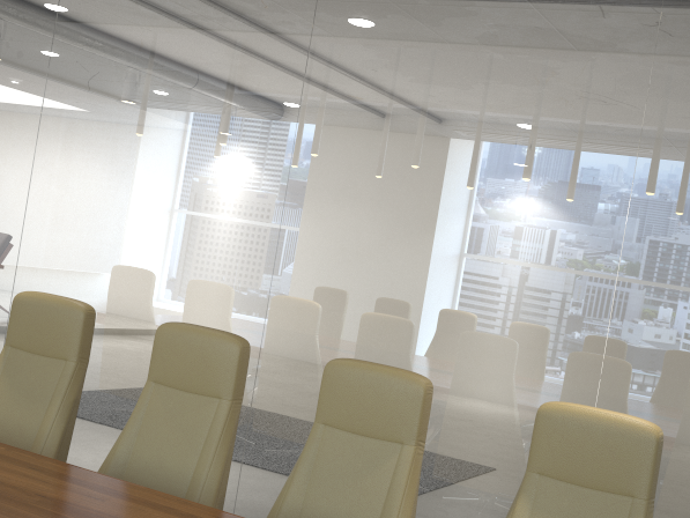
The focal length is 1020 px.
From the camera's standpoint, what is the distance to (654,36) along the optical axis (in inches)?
201

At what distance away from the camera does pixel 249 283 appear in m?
6.10

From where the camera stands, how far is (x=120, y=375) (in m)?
6.50

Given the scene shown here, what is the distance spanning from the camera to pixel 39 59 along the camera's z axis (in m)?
7.01

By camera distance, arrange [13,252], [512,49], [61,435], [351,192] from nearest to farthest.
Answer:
[61,435], [512,49], [351,192], [13,252]

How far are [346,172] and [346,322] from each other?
0.85 meters

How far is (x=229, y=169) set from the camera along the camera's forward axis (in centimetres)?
623

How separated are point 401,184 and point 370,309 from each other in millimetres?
717

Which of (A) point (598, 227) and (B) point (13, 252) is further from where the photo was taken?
(B) point (13, 252)

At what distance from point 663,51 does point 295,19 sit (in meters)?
2.17

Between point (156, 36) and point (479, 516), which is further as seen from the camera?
point (156, 36)

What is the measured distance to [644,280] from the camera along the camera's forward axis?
503 centimetres

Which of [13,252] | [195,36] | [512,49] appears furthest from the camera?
[13,252]

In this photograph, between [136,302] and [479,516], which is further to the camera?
[136,302]

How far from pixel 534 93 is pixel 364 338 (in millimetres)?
1625

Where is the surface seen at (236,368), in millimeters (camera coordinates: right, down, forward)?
(-424, 427, 4014)

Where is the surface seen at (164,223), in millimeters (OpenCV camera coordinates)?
(-1121, -219, 6426)

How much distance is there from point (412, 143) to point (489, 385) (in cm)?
140

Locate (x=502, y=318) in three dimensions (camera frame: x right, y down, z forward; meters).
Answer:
(0.83, 0.31, 5.36)

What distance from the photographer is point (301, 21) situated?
6.07 metres

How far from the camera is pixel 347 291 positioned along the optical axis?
5.80 metres

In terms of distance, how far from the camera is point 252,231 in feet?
20.1

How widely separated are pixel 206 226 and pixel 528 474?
10.8 feet
